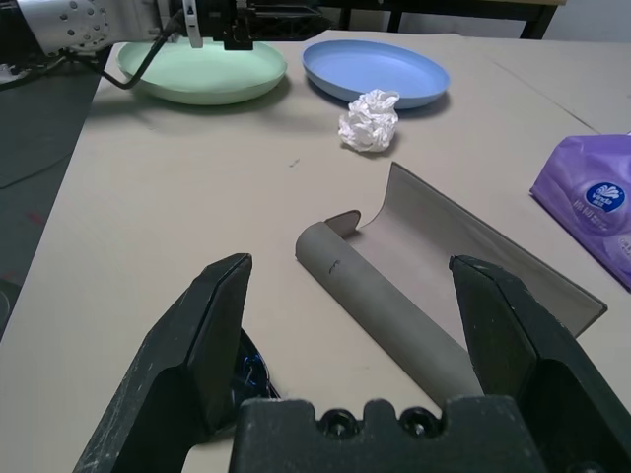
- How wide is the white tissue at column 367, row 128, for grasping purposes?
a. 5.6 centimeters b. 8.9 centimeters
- a
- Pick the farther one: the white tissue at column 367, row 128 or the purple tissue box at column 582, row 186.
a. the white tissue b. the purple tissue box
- a
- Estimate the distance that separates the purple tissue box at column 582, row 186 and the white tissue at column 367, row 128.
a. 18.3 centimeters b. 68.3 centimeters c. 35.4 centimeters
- a
